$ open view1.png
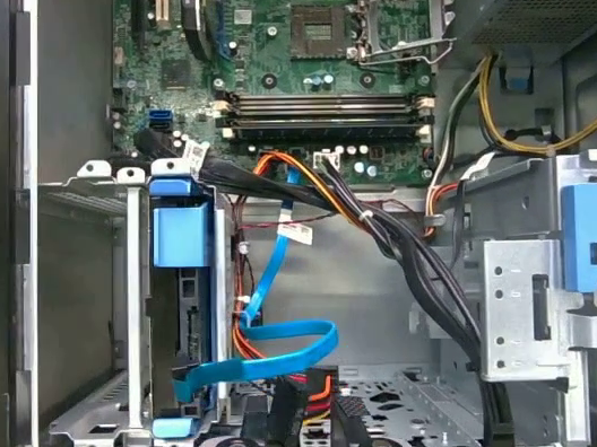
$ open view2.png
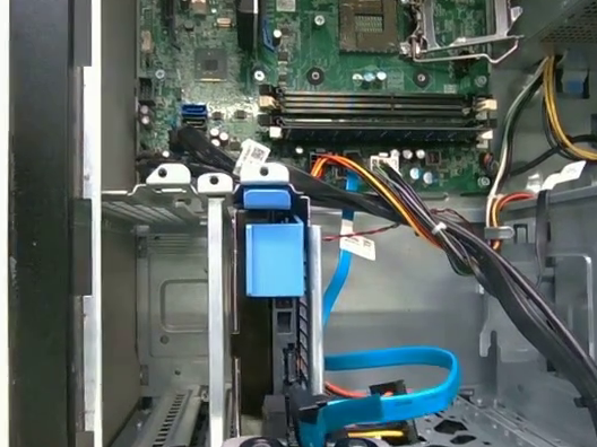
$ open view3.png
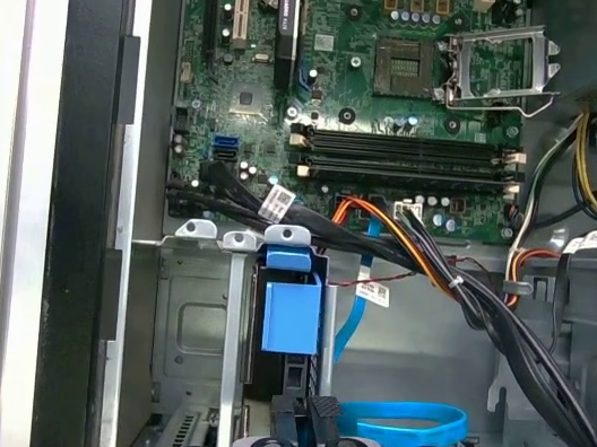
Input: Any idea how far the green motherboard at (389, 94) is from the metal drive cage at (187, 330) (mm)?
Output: 219 mm
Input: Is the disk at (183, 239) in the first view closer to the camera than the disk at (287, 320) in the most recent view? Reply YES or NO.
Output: NO
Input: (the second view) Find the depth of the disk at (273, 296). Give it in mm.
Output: 161 mm
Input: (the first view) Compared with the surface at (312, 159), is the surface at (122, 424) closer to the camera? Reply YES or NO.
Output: YES
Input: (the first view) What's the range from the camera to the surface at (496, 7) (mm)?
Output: 281 mm
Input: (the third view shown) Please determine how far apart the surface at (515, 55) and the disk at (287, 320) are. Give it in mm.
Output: 277 mm
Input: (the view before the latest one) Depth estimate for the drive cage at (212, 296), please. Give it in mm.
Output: 161 mm
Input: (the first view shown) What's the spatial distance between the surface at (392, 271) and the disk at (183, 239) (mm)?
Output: 209 mm
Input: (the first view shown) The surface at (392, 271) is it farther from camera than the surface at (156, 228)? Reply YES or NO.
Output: YES
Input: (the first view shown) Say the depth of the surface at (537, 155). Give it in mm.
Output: 308 mm
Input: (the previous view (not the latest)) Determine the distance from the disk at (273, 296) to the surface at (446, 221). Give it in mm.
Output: 144 mm
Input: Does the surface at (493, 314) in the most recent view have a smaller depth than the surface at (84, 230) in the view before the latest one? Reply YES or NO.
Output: NO
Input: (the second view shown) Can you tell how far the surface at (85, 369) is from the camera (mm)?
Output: 141 mm
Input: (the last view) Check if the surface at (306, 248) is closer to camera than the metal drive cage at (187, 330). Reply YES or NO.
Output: YES
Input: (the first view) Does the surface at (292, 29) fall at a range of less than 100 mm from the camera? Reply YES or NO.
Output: NO
